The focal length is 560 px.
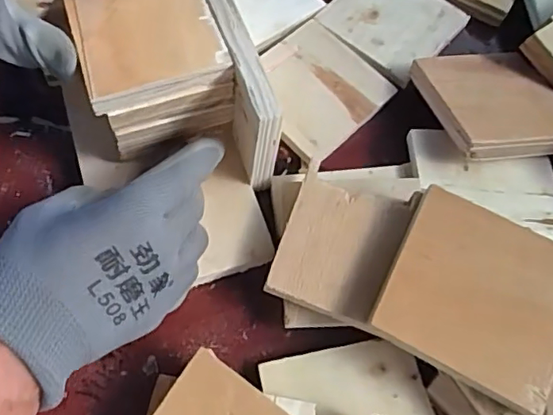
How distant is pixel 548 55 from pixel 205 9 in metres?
0.240

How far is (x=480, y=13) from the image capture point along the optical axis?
1.484ft

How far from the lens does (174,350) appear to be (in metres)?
0.338

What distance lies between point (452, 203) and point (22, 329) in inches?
9.27

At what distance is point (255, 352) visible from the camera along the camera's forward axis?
13.50 inches

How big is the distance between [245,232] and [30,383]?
0.497ft

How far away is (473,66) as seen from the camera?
41.2 cm

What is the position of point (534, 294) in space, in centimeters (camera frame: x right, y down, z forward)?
(13.5, 4.5, 31.4)

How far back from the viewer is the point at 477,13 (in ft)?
1.488

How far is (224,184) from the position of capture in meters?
0.365

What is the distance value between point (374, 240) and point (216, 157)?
104 millimetres

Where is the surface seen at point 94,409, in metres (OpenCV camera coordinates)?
(-0.103, 0.113, 0.322)

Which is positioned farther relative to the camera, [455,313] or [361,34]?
[361,34]

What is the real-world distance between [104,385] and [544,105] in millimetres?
333

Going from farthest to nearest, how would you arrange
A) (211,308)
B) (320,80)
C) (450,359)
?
(320,80), (211,308), (450,359)

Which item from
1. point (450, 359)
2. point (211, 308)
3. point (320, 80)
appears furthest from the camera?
point (320, 80)

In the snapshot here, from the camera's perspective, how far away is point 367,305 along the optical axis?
322 mm

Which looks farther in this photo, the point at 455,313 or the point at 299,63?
the point at 299,63

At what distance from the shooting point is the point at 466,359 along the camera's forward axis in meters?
0.300

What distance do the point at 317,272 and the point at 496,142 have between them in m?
0.142

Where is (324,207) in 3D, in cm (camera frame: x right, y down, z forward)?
(2.8, -0.1, 34.3)

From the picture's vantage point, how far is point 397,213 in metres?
0.343

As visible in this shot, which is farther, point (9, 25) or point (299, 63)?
point (299, 63)
